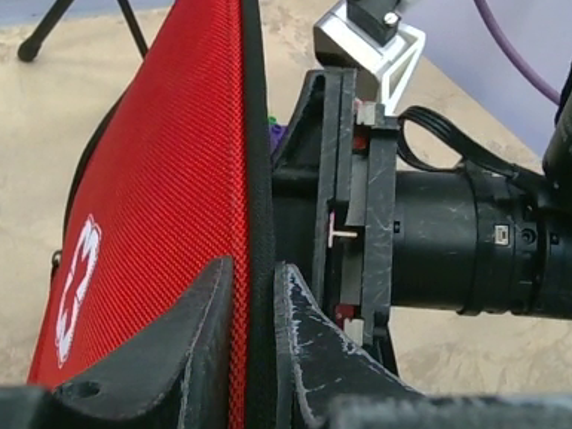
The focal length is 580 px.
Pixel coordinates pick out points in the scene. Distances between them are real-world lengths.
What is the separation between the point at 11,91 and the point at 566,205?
0.526 metres

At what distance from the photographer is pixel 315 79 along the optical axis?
0.669 feet

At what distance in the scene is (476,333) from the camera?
562 mm

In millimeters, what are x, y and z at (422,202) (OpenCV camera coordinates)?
(52, -5, 221)

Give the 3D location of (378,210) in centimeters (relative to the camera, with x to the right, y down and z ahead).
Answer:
(3.2, -0.2, 20.4)

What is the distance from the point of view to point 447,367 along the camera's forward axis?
52.4 cm

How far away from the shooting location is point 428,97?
81.5cm

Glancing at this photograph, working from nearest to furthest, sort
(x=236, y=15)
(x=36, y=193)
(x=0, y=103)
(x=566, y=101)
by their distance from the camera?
(x=566, y=101) < (x=236, y=15) < (x=36, y=193) < (x=0, y=103)

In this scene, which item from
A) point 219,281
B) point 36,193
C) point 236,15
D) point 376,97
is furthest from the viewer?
point 36,193

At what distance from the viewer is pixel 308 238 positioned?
0.662 feet

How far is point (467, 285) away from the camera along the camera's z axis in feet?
0.724

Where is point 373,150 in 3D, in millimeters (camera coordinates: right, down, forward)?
(32, -24, 213)

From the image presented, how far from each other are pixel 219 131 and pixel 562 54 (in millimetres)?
729

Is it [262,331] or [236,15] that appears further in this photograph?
[236,15]

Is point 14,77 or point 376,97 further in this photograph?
point 14,77

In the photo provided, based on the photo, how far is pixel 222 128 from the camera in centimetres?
18.3

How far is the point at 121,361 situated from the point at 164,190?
0.366ft

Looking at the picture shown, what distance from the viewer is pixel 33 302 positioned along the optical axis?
435 millimetres

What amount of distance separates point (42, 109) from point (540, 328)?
543 mm

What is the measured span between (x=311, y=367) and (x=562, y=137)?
5.90 inches

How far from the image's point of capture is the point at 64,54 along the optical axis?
0.617 m

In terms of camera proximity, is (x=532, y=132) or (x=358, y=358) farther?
(x=532, y=132)

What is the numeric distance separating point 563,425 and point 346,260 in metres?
0.170
